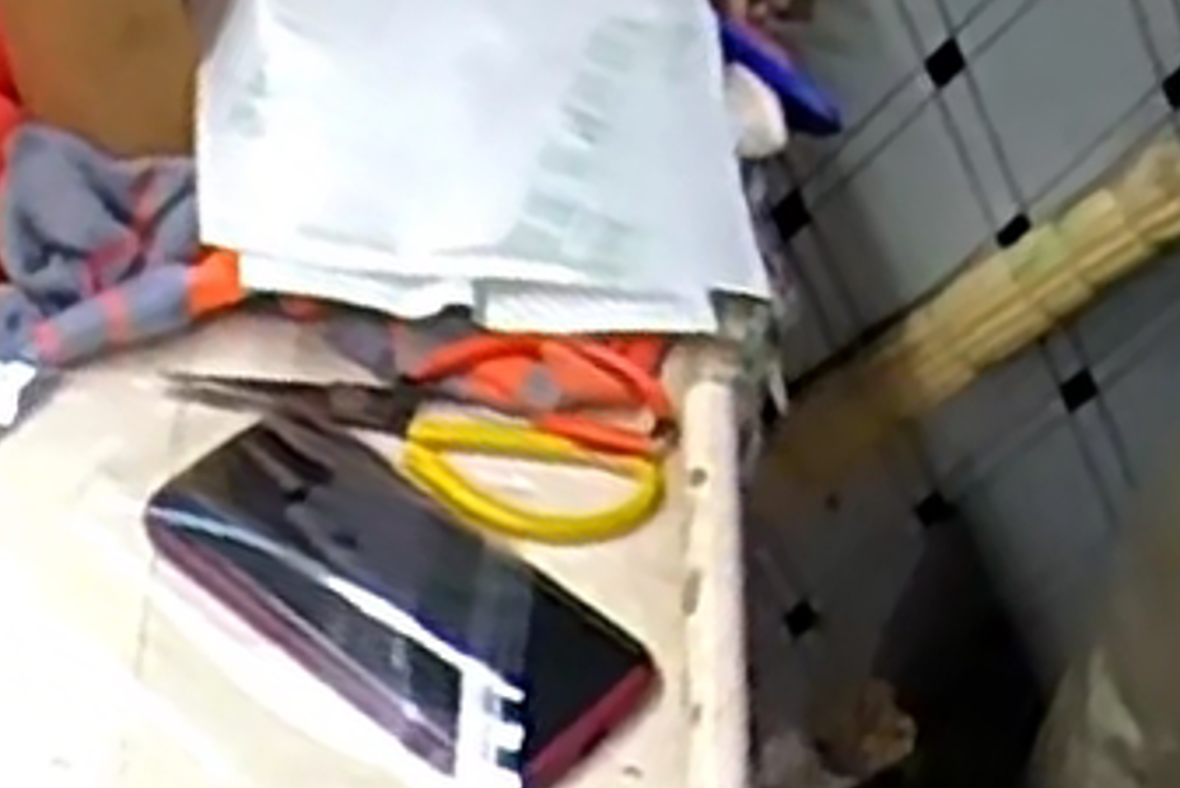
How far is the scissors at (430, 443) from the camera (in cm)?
82.4
